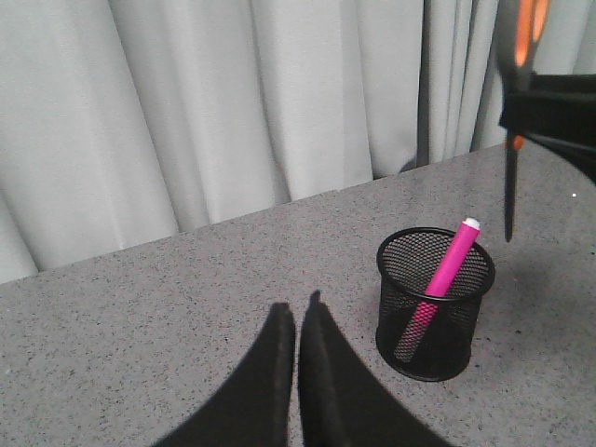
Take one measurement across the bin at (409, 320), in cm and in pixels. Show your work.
Physical span ≈ 12.4 cm
Edges: (434, 379), (436, 228)
Apparent span = √((436 - 434)² + (379 - 228)²) = 151 px
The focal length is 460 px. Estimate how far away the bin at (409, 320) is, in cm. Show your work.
Depth = focal length × physical span / apparent span = 460 × 12.4 / 151 = 37.8 cm
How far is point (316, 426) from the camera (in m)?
0.073
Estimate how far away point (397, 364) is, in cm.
39.1
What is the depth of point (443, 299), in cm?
32.6
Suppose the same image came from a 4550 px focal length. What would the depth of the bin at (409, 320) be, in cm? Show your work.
Depth = focal length × physical span / apparent span = 4550 × 12.4 / 151 = 373.6 cm
